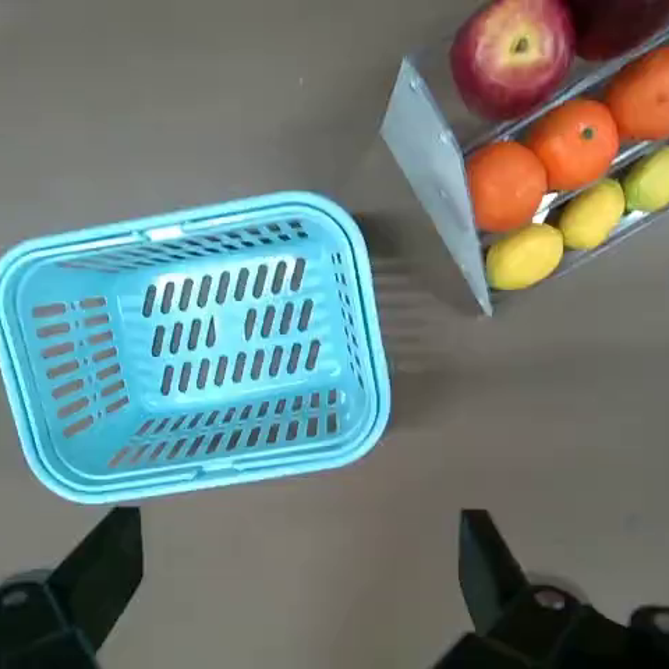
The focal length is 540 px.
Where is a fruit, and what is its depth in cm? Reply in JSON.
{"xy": [512, 49], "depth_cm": 34.0}
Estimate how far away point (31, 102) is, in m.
0.595
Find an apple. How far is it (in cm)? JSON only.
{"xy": [611, 27], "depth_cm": 34.9}
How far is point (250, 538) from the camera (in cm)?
66.6
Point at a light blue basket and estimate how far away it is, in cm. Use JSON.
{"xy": [195, 349], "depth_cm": 63.1}
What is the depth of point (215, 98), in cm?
59.1
